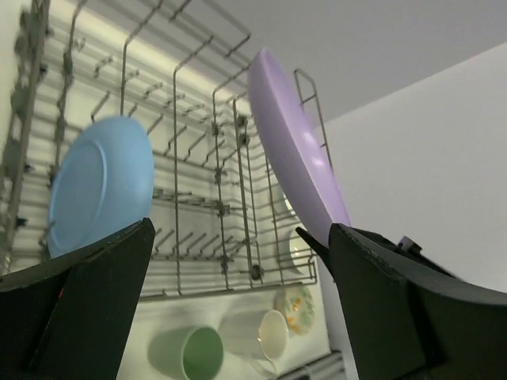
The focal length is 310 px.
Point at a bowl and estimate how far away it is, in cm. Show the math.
Position in the image: (295, 301)
Opposite edges: (292, 287), (298, 335)
Apparent span = sqrt((298 - 292)**2 + (335 - 287)**2) = 48 px
True span ~ 11.1 cm
Distance = focal length * true span / apparent span = 310 * 11.1 / 48 = 71.7 cm
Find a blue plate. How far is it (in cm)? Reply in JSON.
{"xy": [103, 185], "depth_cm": 29.7}
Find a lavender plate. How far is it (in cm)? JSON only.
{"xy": [298, 160], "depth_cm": 20.6}
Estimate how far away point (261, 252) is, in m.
0.744
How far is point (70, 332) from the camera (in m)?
0.085
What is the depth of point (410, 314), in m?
0.073
